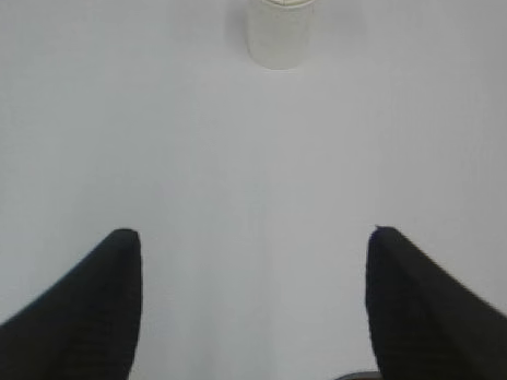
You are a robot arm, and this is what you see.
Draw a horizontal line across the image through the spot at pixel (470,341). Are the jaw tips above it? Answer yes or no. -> Yes.
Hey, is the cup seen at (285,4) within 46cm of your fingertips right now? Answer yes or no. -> Yes.
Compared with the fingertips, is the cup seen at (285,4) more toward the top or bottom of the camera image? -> Top.
